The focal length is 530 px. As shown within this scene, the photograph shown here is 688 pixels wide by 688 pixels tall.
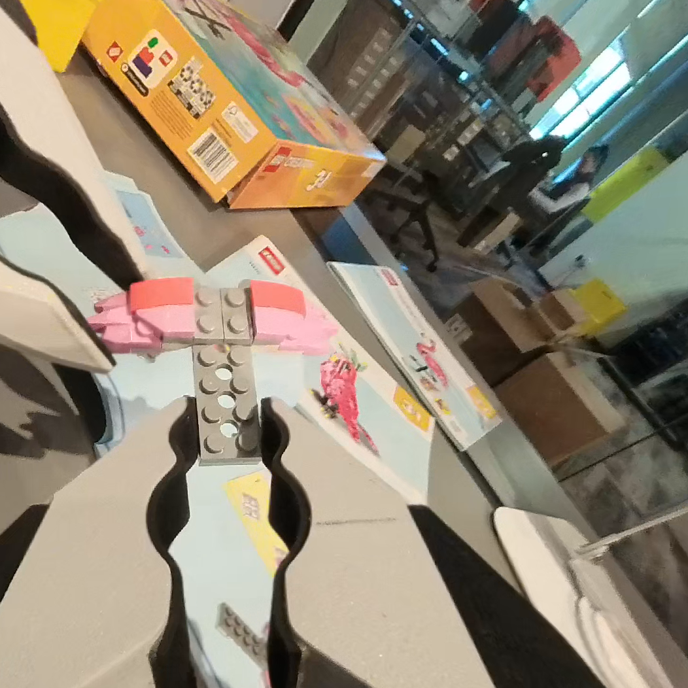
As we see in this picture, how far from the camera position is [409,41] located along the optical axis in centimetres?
391.2

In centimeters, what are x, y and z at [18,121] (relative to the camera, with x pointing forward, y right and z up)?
(11.9, -7.4, 5.0)

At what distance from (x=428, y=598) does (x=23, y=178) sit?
0.130 m

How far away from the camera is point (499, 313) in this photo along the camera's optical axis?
299.2 centimetres

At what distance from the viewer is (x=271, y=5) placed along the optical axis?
3.281 m

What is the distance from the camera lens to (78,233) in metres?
0.134

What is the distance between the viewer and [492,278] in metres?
3.265

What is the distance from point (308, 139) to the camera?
445 millimetres

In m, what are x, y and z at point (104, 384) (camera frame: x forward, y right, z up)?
(0.181, -0.088, -0.015)

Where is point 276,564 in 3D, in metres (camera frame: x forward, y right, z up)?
(0.216, -0.029, -0.097)

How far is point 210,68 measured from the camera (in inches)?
15.52

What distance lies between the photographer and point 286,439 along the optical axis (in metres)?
0.113

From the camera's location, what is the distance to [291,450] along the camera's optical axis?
108 mm
